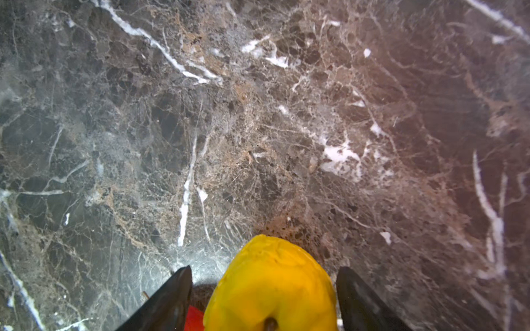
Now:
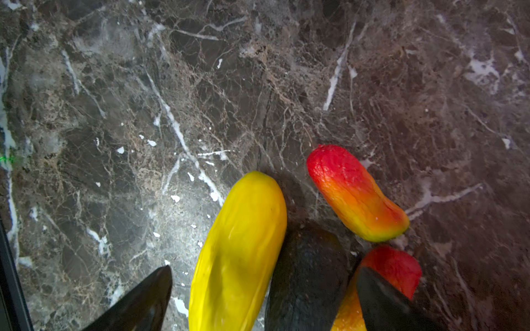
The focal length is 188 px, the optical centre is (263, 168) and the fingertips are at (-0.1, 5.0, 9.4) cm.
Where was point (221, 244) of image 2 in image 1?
out of view
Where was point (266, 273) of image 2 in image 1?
out of view
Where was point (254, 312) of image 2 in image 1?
out of view
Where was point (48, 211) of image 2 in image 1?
out of view
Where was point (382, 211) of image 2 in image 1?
out of view
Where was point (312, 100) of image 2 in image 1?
[165, 237]
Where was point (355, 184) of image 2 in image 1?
out of view
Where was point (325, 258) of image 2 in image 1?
out of view
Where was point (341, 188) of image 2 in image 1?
out of view
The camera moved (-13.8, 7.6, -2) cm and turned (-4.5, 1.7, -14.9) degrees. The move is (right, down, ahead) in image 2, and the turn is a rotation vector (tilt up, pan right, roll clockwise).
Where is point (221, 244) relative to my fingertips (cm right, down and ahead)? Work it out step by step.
Same point in image 1: out of view, so can't triangulate
Depth by eye ≈ 12.4 cm
Right of the camera ≈ -2.7 cm
Down from the camera ≈ 4.7 cm
Offset = (right, down, depth) − fingertips = (-2.7, 4.7, 12.4) − (-0.1, 5.0, 9.4) = (-2.6, -0.3, 3.0) cm
Would the fingertips close on that exact spot? no
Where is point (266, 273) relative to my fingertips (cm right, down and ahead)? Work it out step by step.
Same point in image 1: out of view, so can't triangulate
Depth by eye ≈ 12.1 cm
Right of the camera ≈ 0.2 cm
Down from the camera ≈ 6.4 cm
Offset = (right, down, depth) − fingertips = (0.2, 6.4, 12.1) − (-0.1, 5.0, 9.4) = (0.3, 1.4, 2.7) cm
Would the fingertips close on that exact spot? no
